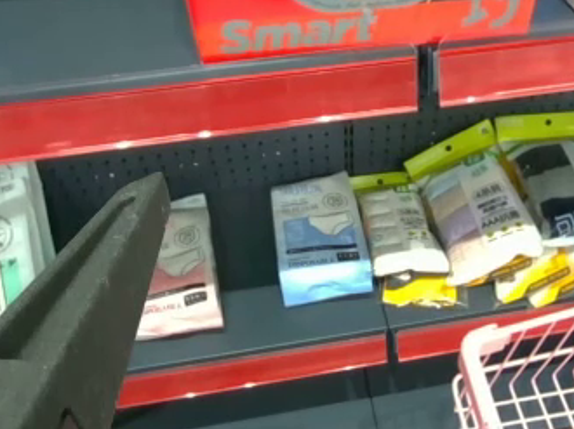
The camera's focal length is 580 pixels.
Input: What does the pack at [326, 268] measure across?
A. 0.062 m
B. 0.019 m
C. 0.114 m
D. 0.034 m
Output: C
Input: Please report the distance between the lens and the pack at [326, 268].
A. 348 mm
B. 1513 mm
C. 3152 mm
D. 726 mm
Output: D
